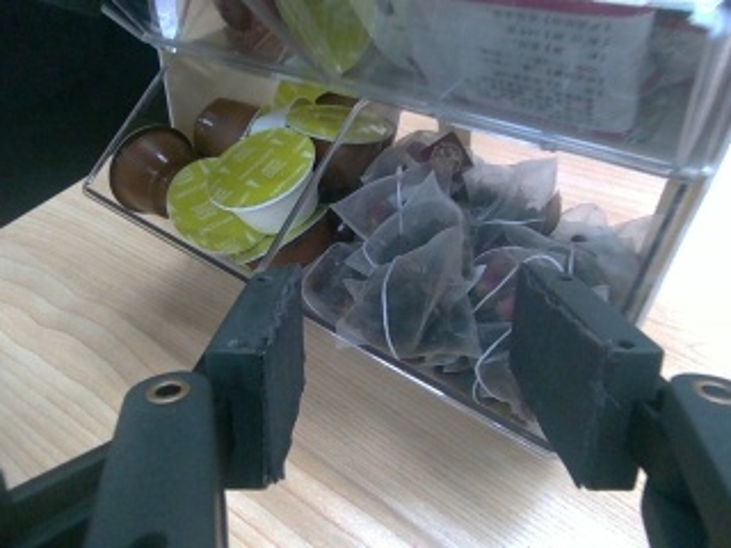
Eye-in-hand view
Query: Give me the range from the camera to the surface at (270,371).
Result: 7.3 cm.
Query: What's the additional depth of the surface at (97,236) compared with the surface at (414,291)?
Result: 17.2 cm.
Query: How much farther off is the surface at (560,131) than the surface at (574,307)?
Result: 6.7 cm.
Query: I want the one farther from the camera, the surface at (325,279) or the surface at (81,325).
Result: The surface at (81,325).
